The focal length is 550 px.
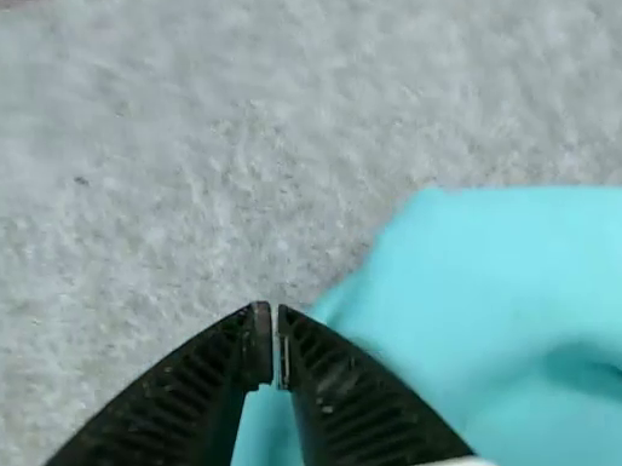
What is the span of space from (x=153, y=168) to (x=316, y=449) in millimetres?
121

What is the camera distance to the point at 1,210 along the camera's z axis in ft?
0.585

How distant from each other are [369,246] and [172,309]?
0.218 ft

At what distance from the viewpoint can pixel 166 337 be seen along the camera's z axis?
17.4cm

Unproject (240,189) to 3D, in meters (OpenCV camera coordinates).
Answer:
(-0.023, -0.014, 0.180)

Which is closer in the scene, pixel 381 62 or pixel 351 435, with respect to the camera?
pixel 351 435

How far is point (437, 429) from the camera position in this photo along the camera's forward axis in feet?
0.291

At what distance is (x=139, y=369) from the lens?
0.173 metres

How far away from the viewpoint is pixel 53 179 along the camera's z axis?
0.591 feet

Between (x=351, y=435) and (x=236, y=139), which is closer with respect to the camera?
(x=351, y=435)

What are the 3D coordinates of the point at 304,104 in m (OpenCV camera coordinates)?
(-0.002, -0.043, 0.185)

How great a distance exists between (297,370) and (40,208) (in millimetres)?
117

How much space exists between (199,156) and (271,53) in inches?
1.70

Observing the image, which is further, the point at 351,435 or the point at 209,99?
the point at 209,99

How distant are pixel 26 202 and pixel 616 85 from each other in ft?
0.653

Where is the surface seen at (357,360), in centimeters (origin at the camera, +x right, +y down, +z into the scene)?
(0.9, 2.5, 10.9)

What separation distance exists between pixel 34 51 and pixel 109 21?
0.028 metres

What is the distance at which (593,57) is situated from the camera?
0.188m

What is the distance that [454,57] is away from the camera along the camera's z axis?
18.8 centimetres

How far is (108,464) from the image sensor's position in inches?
3.19

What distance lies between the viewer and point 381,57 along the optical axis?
18.7cm
